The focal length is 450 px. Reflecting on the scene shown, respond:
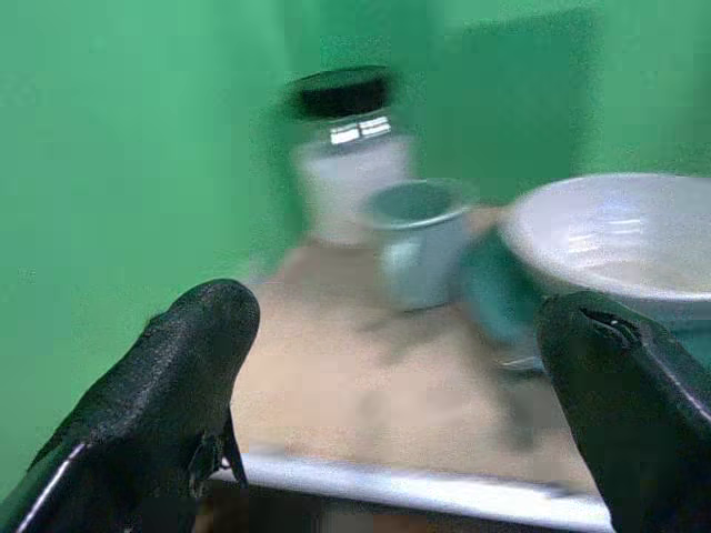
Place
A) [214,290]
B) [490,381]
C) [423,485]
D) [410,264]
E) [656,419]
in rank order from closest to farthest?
[656,419] < [214,290] < [423,485] < [490,381] < [410,264]

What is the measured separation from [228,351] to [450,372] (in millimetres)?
235

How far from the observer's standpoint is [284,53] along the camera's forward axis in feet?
1.468

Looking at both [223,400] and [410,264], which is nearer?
[223,400]

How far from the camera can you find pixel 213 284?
9.3 cm

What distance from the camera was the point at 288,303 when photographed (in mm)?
392

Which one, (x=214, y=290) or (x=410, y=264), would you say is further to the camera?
(x=410, y=264)

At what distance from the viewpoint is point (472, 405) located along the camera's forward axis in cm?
27.4

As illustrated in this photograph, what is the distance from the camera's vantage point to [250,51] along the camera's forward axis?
0.406m

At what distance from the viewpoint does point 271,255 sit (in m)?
0.440

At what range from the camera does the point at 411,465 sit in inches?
9.85

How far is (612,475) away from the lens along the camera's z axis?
0.074 m

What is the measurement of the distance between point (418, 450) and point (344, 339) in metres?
0.109

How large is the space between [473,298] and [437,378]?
0.060 meters

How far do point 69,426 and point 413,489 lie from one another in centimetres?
21.7

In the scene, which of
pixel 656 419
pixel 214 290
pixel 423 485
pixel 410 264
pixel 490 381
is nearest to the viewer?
pixel 656 419

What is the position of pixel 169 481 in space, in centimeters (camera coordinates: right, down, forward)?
(-2.8, 3.1, 6.5)

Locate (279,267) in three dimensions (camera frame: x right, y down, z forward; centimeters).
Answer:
(-7.9, 0.1, 44.5)

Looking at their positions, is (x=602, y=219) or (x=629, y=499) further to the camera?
(x=602, y=219)

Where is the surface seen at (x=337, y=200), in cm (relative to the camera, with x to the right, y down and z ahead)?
(-2.1, -6.0, 41.8)

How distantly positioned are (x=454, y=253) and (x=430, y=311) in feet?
0.158

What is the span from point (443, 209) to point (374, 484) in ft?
0.665

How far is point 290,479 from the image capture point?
258mm
